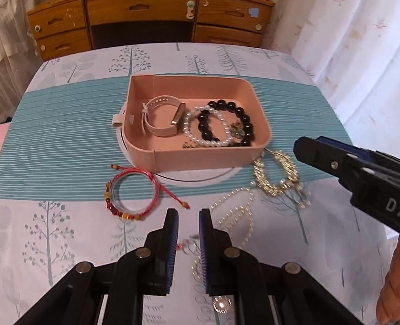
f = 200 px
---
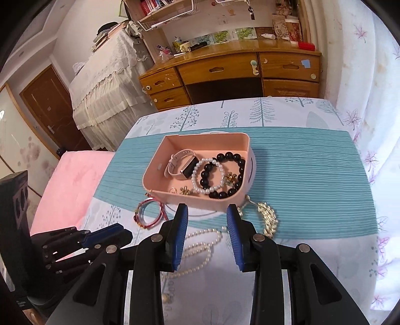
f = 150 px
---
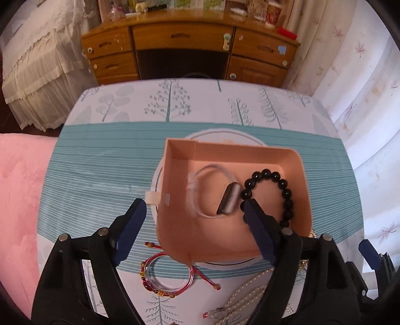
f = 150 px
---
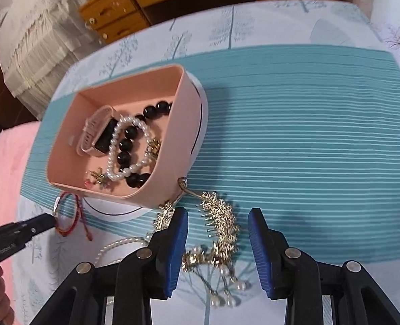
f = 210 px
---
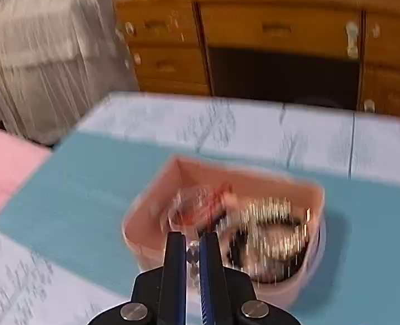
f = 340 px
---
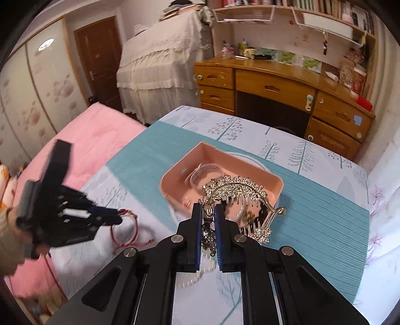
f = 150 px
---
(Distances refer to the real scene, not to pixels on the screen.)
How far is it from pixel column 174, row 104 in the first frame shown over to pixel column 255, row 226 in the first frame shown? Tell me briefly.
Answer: Just about 20.3 centimetres.
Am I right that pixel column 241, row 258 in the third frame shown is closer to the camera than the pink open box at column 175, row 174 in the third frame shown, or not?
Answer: yes
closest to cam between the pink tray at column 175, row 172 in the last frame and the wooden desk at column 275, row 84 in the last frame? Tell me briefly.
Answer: Closer: the pink tray
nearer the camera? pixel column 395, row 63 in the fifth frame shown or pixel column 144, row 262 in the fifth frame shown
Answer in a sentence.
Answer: Pretty sure it's pixel column 144, row 262 in the fifth frame shown.
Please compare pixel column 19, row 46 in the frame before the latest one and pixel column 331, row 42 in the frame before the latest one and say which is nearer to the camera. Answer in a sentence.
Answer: Pixel column 331, row 42 in the frame before the latest one is in front.
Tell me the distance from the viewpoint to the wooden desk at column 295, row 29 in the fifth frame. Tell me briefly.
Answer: Roughly 88.2 centimetres from the viewpoint.
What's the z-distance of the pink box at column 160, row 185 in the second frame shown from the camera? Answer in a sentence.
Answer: The depth is 28.8 centimetres.
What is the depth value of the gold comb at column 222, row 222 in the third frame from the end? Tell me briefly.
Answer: 15.1 centimetres, roughly.
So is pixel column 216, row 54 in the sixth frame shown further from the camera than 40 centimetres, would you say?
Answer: yes
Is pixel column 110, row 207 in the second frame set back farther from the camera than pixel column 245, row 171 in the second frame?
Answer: yes
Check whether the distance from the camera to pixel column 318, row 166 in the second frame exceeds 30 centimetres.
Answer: no
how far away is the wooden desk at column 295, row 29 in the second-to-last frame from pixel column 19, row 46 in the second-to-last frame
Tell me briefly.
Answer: Roughly 122.7 centimetres in a straight line.
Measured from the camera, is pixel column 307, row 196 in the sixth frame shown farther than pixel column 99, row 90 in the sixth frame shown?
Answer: no
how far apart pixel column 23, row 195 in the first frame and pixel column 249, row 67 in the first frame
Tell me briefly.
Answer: Looks like 46.7 centimetres.
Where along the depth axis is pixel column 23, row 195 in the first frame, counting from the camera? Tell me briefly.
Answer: About 18.6 centimetres from the camera.
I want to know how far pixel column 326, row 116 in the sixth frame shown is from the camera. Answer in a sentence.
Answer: The depth is 57.1 centimetres.
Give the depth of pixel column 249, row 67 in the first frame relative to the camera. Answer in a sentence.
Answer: I'd say 38.1 centimetres.
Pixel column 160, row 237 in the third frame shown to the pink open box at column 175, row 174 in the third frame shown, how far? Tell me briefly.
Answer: Close to 8.9 centimetres.
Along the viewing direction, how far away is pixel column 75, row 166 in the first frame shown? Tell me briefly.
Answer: 22.2 centimetres, roughly.
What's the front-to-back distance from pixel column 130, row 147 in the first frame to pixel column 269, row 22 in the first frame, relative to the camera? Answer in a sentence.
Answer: It's 52.6 centimetres deeper.
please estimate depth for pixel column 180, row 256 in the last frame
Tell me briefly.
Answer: Roughly 6.8 centimetres from the viewpoint.
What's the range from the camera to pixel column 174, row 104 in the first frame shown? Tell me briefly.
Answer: About 28.5 centimetres from the camera.
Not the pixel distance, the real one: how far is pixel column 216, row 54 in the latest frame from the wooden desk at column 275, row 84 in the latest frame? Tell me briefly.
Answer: About 65.1 centimetres, straight-line.
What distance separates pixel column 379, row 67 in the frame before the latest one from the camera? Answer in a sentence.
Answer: Pixel column 379, row 67 in the frame before the latest one sits about 81.9 centimetres away.
